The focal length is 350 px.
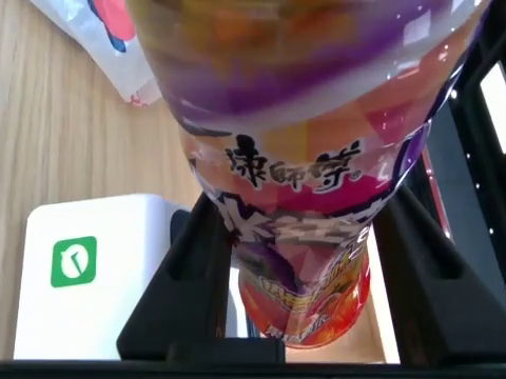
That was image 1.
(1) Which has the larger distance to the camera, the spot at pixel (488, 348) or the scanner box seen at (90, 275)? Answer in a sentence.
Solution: My answer is the scanner box seen at (90, 275).
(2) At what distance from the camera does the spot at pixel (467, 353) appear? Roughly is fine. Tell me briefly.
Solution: Roughly 0.06 meters.
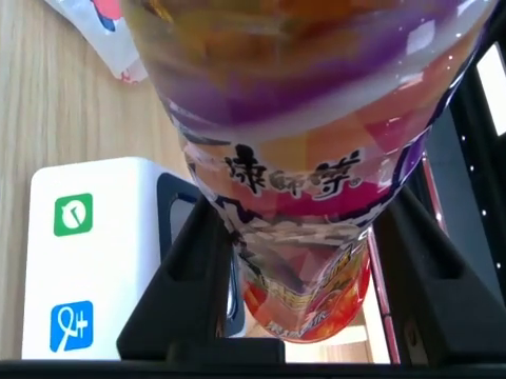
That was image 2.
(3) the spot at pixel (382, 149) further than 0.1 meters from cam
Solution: no
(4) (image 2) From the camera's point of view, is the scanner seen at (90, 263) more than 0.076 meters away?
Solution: yes
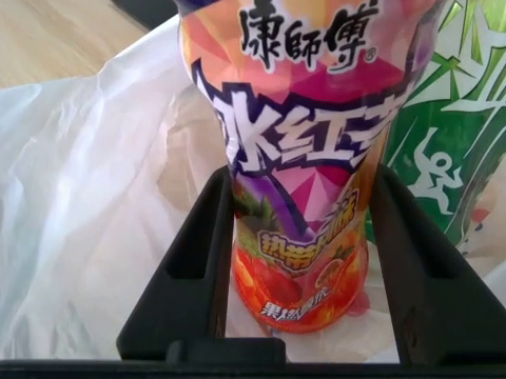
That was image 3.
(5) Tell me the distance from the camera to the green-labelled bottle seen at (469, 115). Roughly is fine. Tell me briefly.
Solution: Looks like 0.12 meters.
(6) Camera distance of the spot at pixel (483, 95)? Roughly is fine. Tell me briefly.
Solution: About 0.12 meters from the camera.
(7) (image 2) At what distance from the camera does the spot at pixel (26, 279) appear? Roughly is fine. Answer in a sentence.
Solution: The spot at pixel (26, 279) sits about 0.16 meters away.
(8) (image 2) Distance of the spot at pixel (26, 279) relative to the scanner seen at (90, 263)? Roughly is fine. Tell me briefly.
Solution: About 0.03 meters apart.
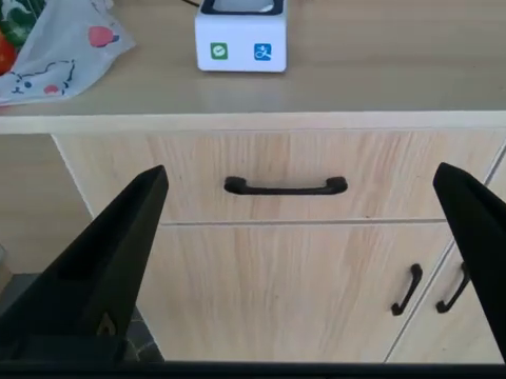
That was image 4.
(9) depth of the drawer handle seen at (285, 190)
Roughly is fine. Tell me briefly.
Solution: 0.37 meters, roughly.
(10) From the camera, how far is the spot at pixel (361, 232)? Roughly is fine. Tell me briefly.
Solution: Estimated at 0.45 meters.
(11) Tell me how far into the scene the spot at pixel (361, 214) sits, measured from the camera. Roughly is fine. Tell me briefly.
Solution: Estimated at 0.42 meters.
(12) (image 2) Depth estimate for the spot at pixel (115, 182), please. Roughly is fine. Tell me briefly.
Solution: About 0.16 meters from the camera.
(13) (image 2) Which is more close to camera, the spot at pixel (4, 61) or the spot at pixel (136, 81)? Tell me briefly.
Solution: The spot at pixel (4, 61), it seems.
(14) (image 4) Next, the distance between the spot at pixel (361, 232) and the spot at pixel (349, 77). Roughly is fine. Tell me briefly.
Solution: 0.20 meters
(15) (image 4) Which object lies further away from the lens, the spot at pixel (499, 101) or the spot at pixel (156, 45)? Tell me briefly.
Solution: The spot at pixel (156, 45), I'd say.
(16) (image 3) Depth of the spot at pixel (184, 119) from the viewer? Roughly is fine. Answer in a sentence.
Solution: Its depth is about 0.24 meters.
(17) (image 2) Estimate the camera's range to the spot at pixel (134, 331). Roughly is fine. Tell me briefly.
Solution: Roughly 0.07 meters.
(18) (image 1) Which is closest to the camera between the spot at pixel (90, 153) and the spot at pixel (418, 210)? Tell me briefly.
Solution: Going with the spot at pixel (418, 210).
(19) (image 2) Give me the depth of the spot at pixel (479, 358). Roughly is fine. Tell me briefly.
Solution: 0.06 meters.
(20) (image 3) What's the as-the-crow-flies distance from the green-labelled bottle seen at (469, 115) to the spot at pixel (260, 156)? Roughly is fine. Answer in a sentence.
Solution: I get 0.09 meters.
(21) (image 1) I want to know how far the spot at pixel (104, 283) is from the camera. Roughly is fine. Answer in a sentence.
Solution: The depth is 0.13 meters.
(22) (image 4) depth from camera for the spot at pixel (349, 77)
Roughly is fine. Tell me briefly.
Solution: Maybe 0.38 meters.
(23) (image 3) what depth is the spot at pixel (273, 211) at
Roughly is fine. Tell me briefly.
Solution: About 0.10 meters.
